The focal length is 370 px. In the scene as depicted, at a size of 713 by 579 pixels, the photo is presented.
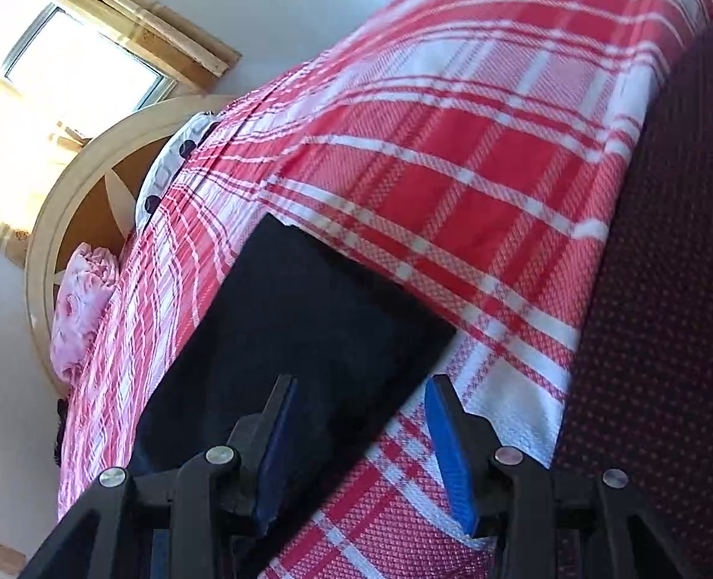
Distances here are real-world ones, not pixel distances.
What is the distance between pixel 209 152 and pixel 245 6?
1270 millimetres

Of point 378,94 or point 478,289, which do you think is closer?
point 478,289

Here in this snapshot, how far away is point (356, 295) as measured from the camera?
16.7cm

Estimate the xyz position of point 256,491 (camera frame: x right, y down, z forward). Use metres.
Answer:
(-0.022, 0.043, 0.070)

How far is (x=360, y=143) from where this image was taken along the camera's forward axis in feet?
0.73

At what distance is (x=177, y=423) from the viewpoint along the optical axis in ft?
0.63

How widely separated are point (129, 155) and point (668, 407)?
2.02m

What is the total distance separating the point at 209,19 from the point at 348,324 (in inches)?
83.50

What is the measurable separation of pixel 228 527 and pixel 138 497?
0.90 inches

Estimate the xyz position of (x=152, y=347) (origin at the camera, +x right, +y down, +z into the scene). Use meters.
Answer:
(-0.285, 0.082, 0.459)

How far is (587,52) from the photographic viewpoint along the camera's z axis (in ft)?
0.49

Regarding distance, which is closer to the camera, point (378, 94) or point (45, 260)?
point (378, 94)

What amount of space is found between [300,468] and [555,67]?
0.810 feet

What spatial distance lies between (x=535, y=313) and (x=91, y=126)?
2.13 metres

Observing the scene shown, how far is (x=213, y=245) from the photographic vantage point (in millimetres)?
458

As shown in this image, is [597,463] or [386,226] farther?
[386,226]

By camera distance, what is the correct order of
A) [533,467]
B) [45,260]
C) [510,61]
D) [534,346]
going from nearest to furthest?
[533,467] → [534,346] → [510,61] → [45,260]

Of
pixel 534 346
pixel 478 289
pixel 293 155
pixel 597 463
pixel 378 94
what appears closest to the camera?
pixel 597 463

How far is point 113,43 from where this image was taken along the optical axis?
1.36 metres

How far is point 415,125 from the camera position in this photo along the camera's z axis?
0.652ft

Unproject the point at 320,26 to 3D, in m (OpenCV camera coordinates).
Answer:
(-0.202, -1.457, 1.686)

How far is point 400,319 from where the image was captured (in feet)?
0.50

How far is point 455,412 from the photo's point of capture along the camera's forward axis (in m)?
0.09
